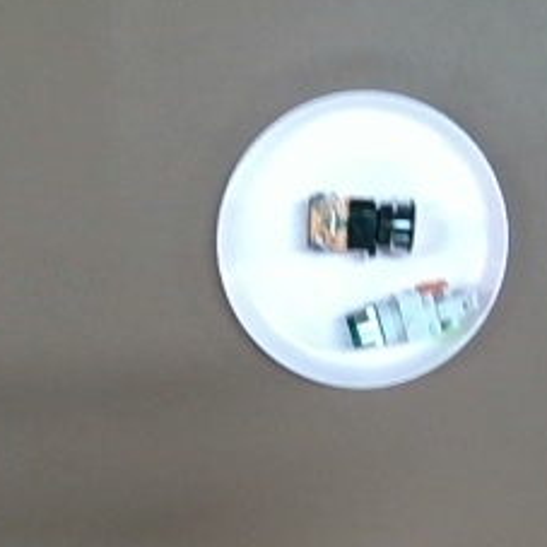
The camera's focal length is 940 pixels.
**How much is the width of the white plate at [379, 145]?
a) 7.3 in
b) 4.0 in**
a

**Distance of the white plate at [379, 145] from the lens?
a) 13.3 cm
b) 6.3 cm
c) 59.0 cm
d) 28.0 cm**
c

